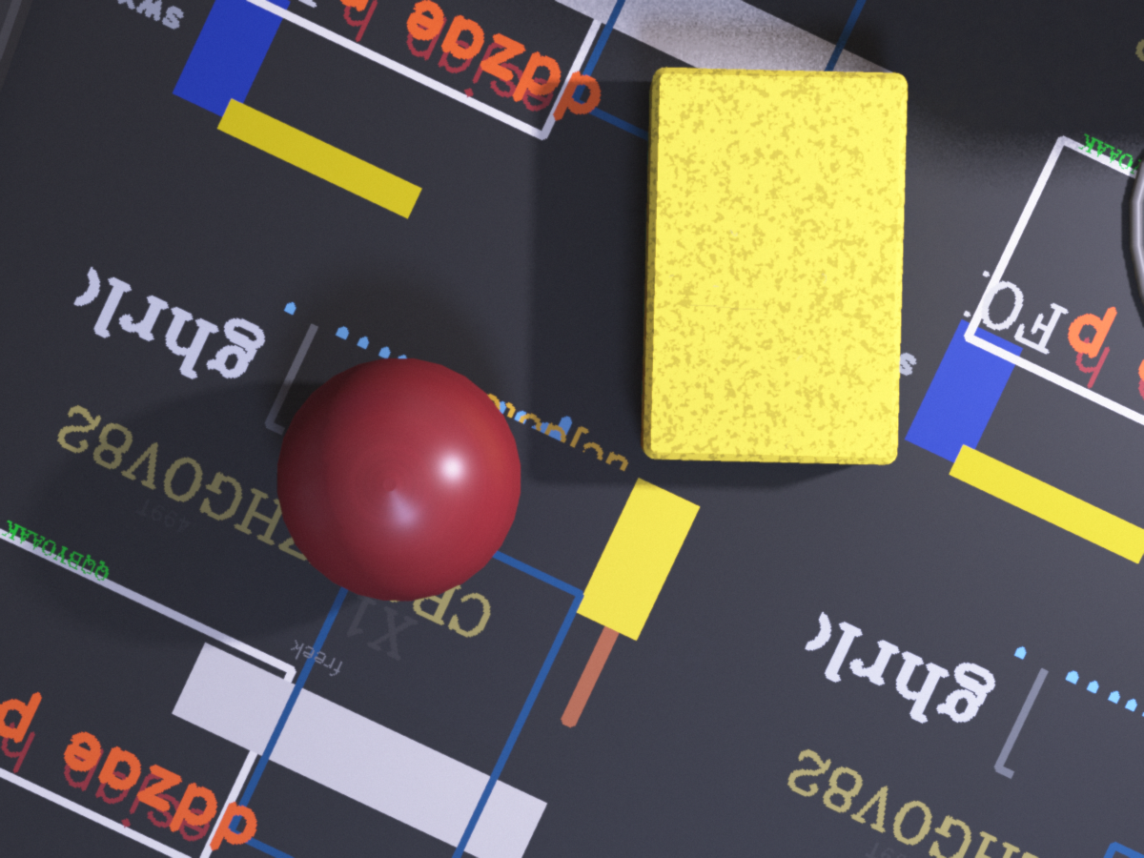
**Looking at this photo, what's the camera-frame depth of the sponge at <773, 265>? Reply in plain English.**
Along the camera's viewing axis, the sponge at <773, 265> is 595 mm out.

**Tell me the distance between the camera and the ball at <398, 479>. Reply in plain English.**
The depth of the ball at <398, 479> is 560 mm.

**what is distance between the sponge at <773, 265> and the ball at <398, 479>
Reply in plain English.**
The distance from the sponge at <773, 265> to the ball at <398, 479> is 121 mm.

